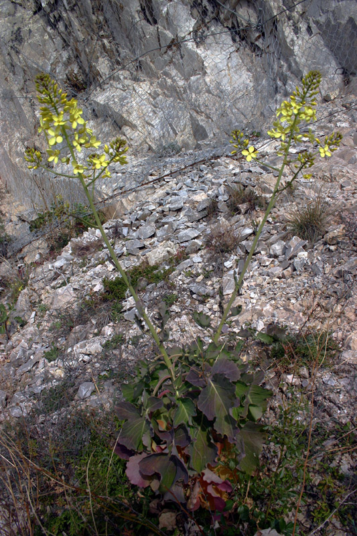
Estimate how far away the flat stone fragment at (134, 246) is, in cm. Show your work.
Opposite edges: (125, 248), (144, 243)
True size ≈ 28.1 cm
Apparent size = √((144 - 125)² + (248 - 243)²) = 20 px
Focal length ≈ 320 px
Depth = focal length · true size / apparent size = 320 · 28.1 / 20 = 449.6 cm
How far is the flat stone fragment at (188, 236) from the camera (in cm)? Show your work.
Opposite edges: (177, 239), (199, 231)
True size ≈ 32.0 cm
Apparent size = √((199 - 177)² + (239 - 231)²) = 23 px
Depth = focal length · true size / apparent size = 320 · 32.0 / 23 = 445.2 cm
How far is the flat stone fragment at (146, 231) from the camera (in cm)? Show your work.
Opposite edges: (136, 231), (155, 231)
True size ≈ 28.6 cm
Apparent size = 155 - 136 = 19 px
Depth = focal length · true size / apparent size = 320 · 28.6 / 19 = 481.7 cm
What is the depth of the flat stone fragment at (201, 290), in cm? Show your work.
Opposite edges: (189, 286), (213, 294)
True size ≈ 28.7 cm
Apparent size = √((213 - 189)² + (294 - 286)²) = 25 px
Depth = focal length · true size / apparent size = 320 · 28.7 / 25 = 367.4 cm
